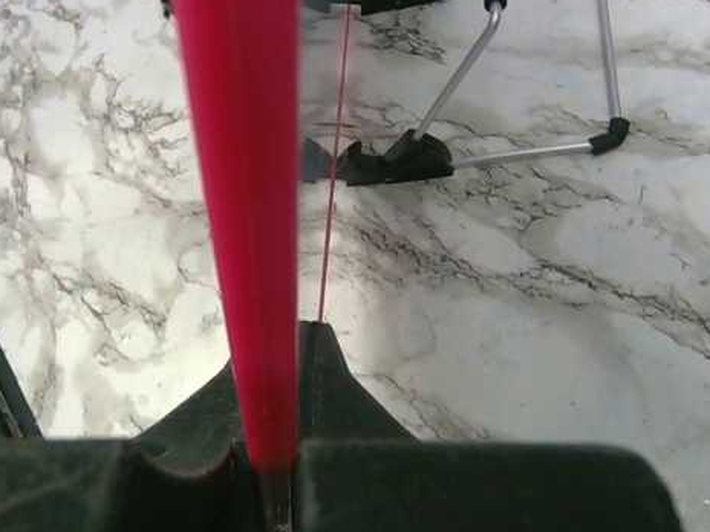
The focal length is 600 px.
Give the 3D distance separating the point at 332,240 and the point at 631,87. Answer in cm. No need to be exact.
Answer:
Around 20 cm, point to point.
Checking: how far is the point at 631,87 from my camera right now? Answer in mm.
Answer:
Estimated at 356 mm.
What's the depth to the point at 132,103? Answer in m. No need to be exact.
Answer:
The depth is 0.51 m.
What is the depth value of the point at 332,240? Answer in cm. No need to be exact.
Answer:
The camera is 38 cm from the point at 332,240.
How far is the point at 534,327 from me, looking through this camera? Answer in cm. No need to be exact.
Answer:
It's 32 cm away.
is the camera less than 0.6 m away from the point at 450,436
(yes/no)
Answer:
yes
